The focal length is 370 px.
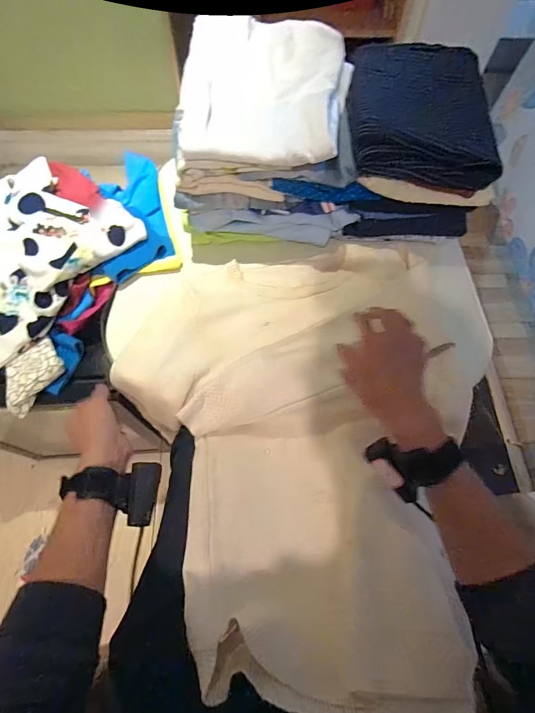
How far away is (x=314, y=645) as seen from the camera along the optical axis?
41.3 cm

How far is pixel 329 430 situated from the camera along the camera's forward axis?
1.896 feet

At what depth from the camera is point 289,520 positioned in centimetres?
50.5

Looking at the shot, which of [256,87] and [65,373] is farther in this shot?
[65,373]

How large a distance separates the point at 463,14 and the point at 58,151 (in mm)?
1639

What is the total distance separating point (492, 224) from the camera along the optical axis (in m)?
1.342

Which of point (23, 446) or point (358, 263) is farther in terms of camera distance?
point (23, 446)

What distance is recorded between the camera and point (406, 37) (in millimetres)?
1164

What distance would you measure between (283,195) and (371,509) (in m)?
0.464

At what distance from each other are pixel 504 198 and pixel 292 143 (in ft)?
3.543

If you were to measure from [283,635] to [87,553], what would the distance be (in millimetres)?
237

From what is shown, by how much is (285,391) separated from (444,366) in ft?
0.767

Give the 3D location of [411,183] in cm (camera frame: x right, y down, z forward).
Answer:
(20.6, -24.8, 52.3)

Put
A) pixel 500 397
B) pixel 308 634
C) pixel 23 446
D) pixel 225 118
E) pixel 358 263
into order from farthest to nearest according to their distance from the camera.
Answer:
1. pixel 500 397
2. pixel 23 446
3. pixel 358 263
4. pixel 225 118
5. pixel 308 634

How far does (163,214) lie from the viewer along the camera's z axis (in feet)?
2.140

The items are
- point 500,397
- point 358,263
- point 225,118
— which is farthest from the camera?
point 500,397

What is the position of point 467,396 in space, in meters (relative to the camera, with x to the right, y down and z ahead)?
(0.288, 0.058, 0.529)

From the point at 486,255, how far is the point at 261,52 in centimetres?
120.7

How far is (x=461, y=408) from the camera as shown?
1.738 ft

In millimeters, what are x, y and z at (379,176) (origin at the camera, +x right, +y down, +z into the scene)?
(158, -254, 516)

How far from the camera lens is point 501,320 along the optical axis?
1357 mm

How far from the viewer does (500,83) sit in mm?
1123

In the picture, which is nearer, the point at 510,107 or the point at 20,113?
the point at 510,107
